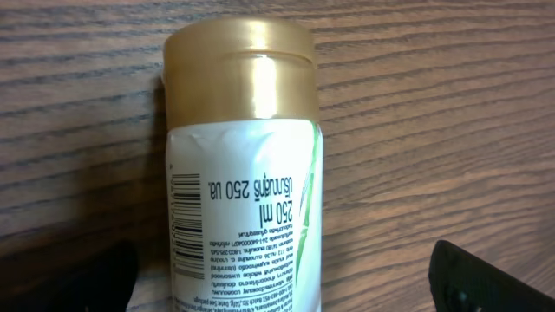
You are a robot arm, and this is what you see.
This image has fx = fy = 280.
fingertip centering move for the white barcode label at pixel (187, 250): left by 1 inch / up by 1 inch
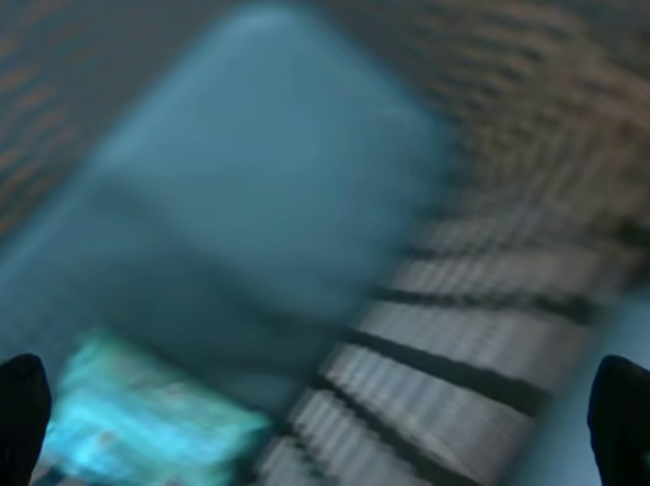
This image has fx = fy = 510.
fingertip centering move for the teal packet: left by 4 inches / down by 8 inches
